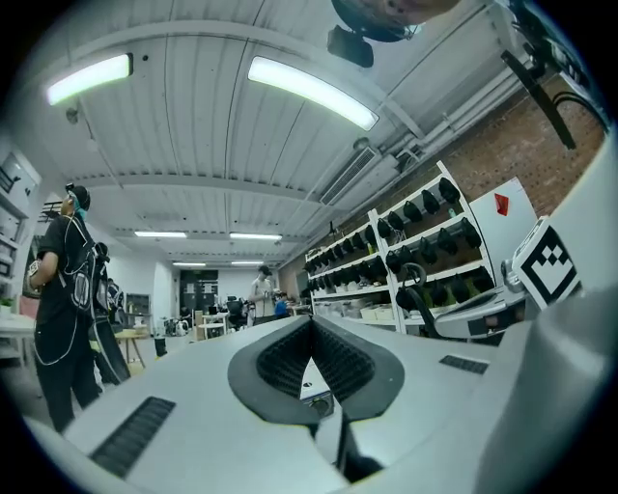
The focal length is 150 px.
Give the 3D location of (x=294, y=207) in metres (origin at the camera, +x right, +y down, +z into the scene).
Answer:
(-0.265, -0.854, 3.250)

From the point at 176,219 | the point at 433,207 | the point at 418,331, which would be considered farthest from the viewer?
the point at 176,219

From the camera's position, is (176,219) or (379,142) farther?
(176,219)

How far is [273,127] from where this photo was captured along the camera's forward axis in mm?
1470

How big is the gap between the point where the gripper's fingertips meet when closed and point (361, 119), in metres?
1.70

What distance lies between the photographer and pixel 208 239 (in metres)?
3.53

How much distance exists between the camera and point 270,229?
157.59 inches

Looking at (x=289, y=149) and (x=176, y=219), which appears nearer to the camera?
(x=289, y=149)

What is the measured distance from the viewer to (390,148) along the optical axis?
169.9 centimetres

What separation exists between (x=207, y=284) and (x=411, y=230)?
227.96 inches

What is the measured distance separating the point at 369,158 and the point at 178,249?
5782 millimetres

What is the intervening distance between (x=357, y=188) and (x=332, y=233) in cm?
101.3

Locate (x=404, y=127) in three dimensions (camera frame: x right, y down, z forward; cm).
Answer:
(138.2, -167.0, 149.2)

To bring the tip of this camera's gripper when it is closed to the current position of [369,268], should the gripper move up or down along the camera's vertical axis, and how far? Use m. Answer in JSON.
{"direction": "down", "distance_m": 0.263}

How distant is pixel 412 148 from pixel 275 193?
2.20 metres

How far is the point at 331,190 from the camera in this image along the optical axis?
243.6 centimetres

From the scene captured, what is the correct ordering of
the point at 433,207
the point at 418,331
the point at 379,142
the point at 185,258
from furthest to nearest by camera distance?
the point at 185,258, the point at 379,142, the point at 418,331, the point at 433,207

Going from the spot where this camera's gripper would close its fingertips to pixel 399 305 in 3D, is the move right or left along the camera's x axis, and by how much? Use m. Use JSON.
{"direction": "right", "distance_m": 1.011}

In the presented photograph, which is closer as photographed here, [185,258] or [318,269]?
[318,269]

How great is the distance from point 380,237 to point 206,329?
4398mm

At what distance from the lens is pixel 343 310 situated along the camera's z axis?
7.488 feet

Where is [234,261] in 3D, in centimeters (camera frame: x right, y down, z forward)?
(-250.5, 58.1, 471.3)

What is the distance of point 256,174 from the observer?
83.83 inches

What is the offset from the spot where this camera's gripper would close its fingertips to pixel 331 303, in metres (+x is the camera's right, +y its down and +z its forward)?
(0.448, 1.011, 2.411)

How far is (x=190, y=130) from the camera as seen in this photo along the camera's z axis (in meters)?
1.19

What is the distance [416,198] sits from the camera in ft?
4.32

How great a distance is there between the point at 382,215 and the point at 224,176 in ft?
7.92
